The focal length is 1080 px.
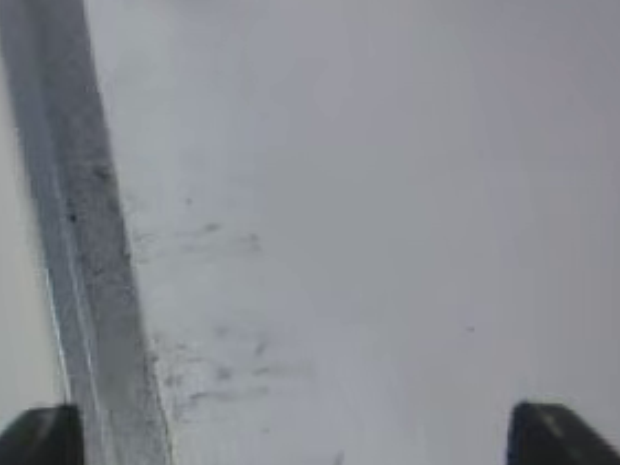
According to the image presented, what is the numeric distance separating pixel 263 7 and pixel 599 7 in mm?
72

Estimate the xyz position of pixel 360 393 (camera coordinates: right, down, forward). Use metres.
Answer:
(0.010, 0.032, 0.221)

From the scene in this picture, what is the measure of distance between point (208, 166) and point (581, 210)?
80 millimetres

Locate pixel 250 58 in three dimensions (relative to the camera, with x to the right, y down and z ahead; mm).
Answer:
(-12, -35, 214)

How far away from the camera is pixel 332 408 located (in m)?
0.219

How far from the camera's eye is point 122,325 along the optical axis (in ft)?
0.687

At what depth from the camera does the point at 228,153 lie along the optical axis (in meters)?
0.213

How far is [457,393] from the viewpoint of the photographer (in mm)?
225

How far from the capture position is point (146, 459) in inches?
8.31

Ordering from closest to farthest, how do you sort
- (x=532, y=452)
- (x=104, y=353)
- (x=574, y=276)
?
(x=532, y=452) → (x=104, y=353) → (x=574, y=276)

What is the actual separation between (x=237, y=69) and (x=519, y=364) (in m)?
0.085

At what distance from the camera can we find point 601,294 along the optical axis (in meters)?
0.232

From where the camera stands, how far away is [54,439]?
106 mm

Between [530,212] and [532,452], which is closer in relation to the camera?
[532,452]

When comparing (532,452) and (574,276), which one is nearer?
(532,452)

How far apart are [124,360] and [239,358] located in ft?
0.074

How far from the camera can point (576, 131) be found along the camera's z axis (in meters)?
0.230

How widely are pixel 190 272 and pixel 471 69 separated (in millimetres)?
71

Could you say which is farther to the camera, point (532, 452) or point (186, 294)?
point (186, 294)

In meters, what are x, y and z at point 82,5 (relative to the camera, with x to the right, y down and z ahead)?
(-0.044, -0.044, 0.206)

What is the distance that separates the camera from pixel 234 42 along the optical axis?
0.213 metres

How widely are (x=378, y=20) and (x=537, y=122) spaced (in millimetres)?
40

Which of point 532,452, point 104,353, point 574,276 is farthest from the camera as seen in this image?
point 574,276
